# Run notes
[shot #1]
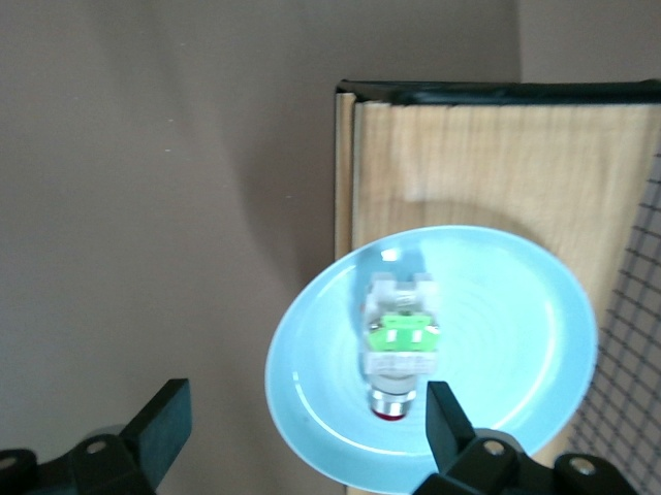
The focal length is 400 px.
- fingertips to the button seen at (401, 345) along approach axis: 4cm.
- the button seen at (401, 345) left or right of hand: Right.
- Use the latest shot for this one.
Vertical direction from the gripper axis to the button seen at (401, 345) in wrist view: Up.
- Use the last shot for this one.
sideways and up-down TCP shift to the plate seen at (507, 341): Right: 11cm / up: 0cm.
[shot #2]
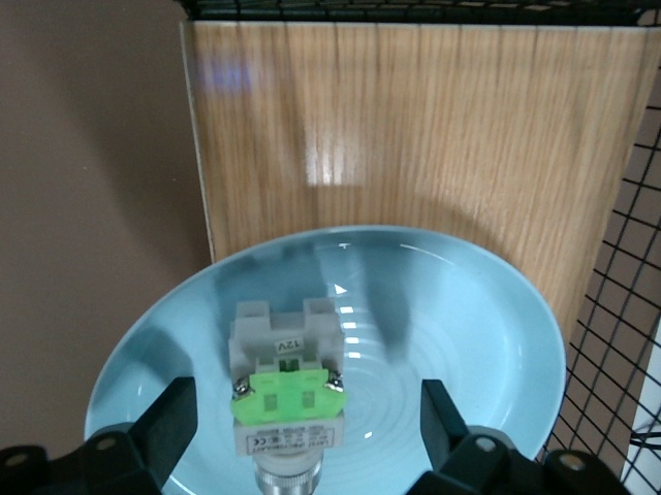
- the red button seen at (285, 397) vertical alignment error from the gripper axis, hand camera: Up: 2cm.
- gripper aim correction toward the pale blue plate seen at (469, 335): Right: 7cm / up: 3cm.
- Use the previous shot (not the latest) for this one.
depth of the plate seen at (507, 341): 24cm.
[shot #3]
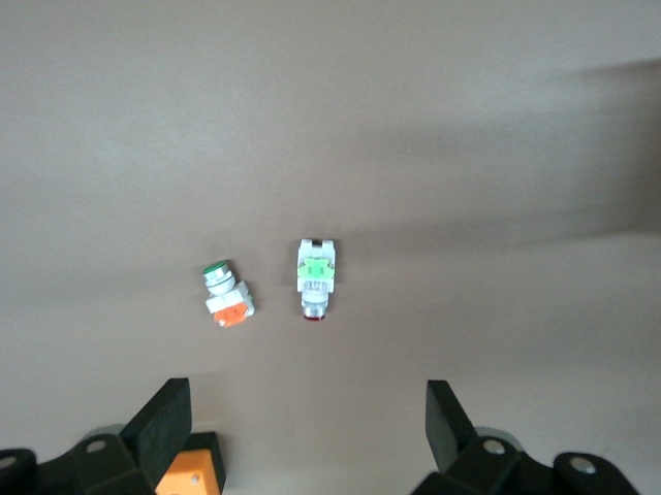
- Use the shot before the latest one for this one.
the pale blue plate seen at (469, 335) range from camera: 16cm.
